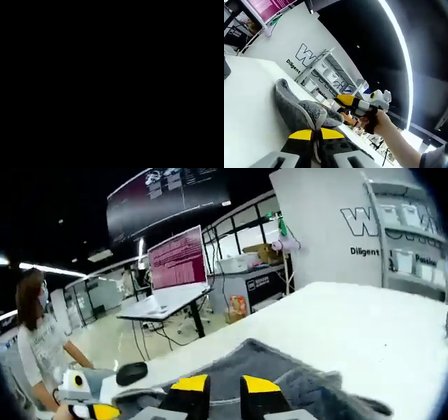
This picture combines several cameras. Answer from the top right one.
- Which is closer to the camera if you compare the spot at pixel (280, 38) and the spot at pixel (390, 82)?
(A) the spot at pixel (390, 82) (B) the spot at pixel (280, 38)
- B
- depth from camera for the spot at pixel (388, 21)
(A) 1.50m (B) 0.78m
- A
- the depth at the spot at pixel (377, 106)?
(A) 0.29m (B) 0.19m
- A
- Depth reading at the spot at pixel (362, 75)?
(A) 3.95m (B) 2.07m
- A
